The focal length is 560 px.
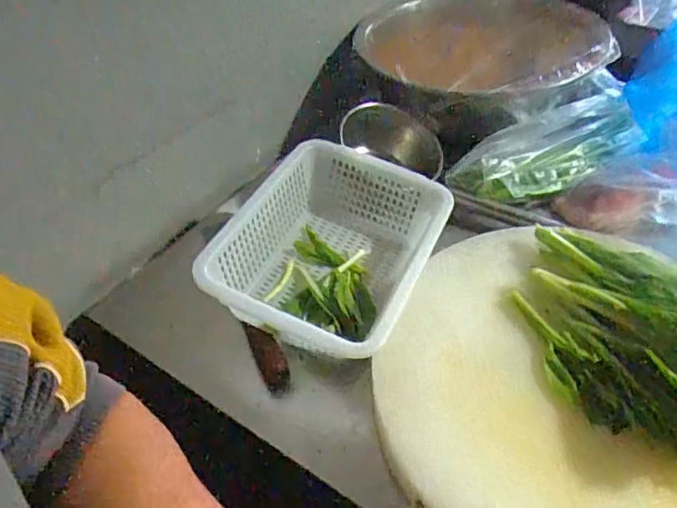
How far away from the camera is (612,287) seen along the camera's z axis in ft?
1.984

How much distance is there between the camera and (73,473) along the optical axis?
27.8 cm

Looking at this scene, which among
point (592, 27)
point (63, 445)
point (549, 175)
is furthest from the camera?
point (592, 27)

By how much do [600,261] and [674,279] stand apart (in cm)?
7.6

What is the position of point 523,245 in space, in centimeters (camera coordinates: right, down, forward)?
(22.6, -1.1, 68.3)

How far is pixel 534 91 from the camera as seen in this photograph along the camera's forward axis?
848mm

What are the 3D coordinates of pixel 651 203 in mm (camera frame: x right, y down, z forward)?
(409, -66, 731)

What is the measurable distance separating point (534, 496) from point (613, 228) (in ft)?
1.385

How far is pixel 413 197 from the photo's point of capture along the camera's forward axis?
75.1 cm

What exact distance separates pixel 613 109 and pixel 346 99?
45.8cm

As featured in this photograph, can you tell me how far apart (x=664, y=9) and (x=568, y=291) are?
3.239ft

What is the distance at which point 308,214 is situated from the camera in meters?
0.801

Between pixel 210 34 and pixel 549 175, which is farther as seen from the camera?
pixel 549 175

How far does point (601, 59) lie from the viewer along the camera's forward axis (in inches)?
35.15

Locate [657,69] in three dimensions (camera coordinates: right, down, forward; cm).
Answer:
(50.2, -29.0, 88.1)

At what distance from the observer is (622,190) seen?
0.742m

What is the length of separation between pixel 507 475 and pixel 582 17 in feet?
3.586

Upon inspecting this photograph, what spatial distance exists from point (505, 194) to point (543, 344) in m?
0.298

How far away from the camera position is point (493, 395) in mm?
566

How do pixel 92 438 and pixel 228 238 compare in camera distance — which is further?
pixel 228 238

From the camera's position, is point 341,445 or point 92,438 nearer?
point 92,438

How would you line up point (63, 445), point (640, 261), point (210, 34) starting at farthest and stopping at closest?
1. point (210, 34)
2. point (640, 261)
3. point (63, 445)

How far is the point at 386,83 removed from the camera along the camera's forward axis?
36.17 inches
